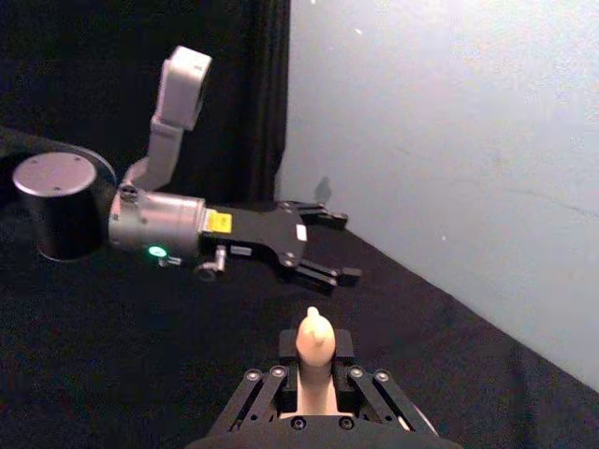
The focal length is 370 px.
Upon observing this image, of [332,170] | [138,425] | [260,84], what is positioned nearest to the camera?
[138,425]

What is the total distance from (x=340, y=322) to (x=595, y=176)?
317 mm

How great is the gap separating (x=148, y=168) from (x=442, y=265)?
44.6 centimetres

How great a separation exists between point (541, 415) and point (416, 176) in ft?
1.164

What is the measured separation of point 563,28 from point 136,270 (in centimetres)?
59.1

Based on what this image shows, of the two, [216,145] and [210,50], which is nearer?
[210,50]

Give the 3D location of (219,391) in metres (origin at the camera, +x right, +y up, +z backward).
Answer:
(-0.071, -0.152, -0.333)

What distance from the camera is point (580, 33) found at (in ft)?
1.239

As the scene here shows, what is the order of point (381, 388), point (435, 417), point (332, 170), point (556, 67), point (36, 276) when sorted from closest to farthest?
point (381, 388), point (435, 417), point (556, 67), point (36, 276), point (332, 170)

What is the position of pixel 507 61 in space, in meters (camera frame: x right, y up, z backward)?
(0.255, 0.199, -0.444)

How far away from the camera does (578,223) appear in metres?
0.395

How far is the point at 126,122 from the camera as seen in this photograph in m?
0.799

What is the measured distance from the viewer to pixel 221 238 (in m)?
0.327

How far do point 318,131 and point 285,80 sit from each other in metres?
0.186

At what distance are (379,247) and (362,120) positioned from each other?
9.38 inches

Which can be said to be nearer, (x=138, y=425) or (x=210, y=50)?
(x=138, y=425)

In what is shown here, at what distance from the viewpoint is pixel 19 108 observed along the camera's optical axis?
71.2cm

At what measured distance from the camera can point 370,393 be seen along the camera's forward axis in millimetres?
122

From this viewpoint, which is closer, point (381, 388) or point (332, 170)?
point (381, 388)

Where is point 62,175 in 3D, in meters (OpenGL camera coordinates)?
(-0.188, 0.040, -0.292)

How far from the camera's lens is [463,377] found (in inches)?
15.18

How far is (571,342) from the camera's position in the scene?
412mm

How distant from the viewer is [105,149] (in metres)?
0.798
